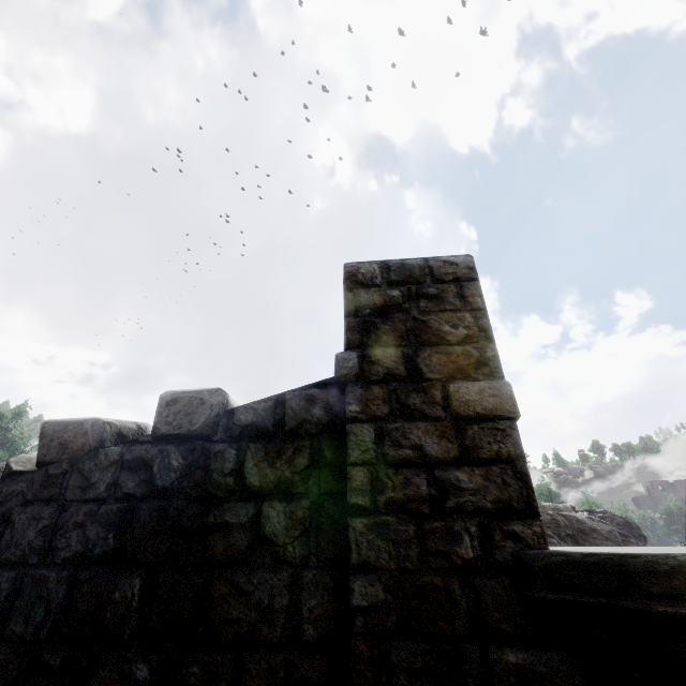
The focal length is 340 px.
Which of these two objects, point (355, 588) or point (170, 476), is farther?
point (170, 476)

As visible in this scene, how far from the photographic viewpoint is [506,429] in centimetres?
258

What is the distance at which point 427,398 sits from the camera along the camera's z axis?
2.76m

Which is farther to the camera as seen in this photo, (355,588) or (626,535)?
(626,535)

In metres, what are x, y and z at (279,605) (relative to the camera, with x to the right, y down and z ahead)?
(-0.46, 1.88, 2.46)

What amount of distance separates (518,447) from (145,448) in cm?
317

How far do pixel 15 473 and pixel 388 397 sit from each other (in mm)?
3559

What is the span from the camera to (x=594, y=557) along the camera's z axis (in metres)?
1.82

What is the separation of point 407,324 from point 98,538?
3.17 metres

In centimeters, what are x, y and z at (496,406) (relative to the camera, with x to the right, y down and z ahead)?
(118, 49, 264)

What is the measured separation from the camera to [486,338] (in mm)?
2955

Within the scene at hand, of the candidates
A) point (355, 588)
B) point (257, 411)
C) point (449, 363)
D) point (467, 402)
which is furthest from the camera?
point (257, 411)

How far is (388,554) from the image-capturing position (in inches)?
90.0

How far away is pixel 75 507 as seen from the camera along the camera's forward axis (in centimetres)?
298

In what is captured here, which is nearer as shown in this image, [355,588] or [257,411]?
[355,588]

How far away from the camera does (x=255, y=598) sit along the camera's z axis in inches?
98.3

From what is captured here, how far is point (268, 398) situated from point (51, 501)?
208 centimetres

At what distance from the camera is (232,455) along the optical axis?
302cm

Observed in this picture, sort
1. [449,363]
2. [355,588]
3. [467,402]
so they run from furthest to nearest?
[449,363] → [467,402] → [355,588]

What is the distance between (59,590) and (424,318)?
3690 millimetres

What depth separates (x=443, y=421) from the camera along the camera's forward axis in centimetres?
266

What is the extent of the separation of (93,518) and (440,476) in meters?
2.90

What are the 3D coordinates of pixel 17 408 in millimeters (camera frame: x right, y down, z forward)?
(-24067, 4877, 25375)
